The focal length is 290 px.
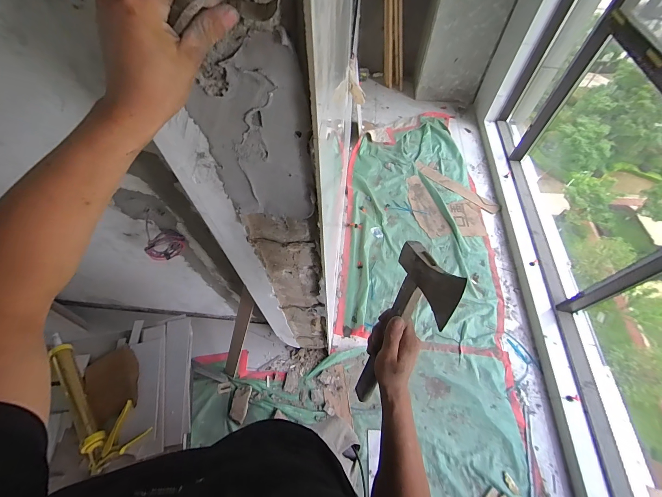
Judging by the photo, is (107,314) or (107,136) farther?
(107,314)

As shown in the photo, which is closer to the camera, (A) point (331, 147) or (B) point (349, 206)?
(B) point (349, 206)

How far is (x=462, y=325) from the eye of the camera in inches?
72.20

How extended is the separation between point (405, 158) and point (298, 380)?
1961 mm

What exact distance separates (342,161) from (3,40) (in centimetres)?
216.0

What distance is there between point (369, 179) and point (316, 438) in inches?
85.12

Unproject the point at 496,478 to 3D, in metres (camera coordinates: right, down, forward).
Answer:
(0.858, 1.192, 1.502)

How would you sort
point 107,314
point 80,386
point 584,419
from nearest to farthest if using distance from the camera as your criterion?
point 80,386 < point 584,419 < point 107,314

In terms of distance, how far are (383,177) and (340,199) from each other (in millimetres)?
448

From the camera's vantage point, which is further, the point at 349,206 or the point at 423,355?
the point at 349,206

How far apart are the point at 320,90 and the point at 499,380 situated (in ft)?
8.172

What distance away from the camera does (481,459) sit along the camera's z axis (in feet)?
5.038

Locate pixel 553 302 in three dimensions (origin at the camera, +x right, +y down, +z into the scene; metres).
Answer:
(1.453, 0.350, 1.892)

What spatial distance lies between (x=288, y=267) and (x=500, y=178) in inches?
87.80

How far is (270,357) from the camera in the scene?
172.7 centimetres

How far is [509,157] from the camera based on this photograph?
2.389 metres

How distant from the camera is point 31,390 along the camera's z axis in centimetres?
26.7

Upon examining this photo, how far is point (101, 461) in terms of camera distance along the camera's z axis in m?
0.829

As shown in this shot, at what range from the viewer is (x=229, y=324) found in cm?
178.4

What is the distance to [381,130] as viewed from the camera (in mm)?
2740

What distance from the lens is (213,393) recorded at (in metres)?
1.599

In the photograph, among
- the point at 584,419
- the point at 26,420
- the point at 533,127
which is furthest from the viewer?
the point at 533,127

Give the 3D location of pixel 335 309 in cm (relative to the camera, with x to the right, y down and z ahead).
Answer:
(2.5, 39.2, 186.2)
